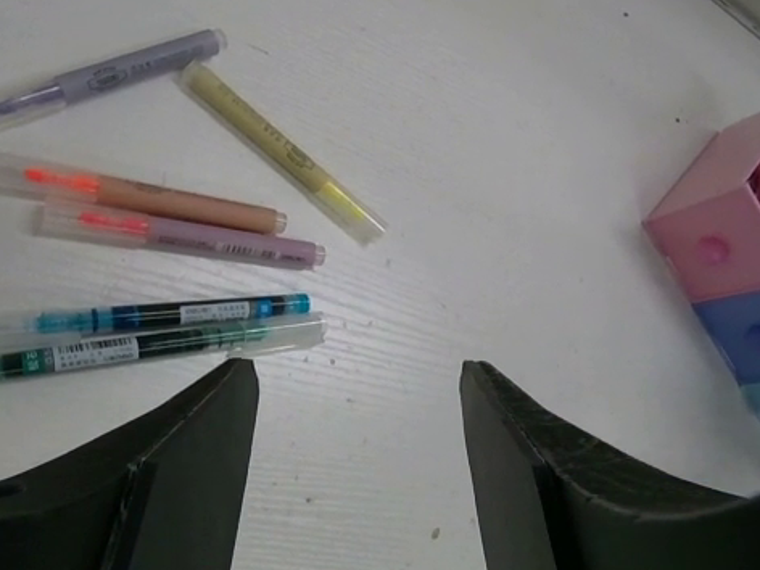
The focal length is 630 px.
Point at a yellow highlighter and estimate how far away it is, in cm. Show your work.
Position in the image: (338, 205)
Edges: (185, 69), (377, 237)
Apparent span = √((377 − 185)² + (237 − 69)²) = 255 px
Real span ≈ 11.9 cm
Depth = focal length × real span / apparent span = 630 × 11.9 / 255 = 29.4 cm
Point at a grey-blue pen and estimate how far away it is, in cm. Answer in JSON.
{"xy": [39, 100], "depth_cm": 24.8}
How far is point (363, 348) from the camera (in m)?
0.31
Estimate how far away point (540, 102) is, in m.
0.42
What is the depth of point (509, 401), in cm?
11.1
